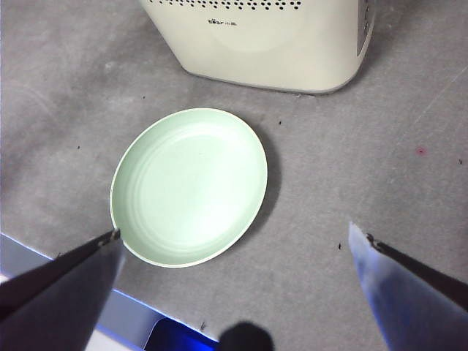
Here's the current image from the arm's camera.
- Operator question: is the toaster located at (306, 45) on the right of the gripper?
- Yes.
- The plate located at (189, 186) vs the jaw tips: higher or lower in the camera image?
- Higher.
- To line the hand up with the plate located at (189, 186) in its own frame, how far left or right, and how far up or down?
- Left by 0.062 metres and down by 0.087 metres.
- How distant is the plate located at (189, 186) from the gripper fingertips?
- Approximately 0.276 metres.
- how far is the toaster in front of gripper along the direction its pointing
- Approximately 0.232 metres.
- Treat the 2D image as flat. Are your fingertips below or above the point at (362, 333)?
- Above.
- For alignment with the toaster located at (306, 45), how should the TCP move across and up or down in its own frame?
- Right by 0.065 metres and up by 0.073 metres.
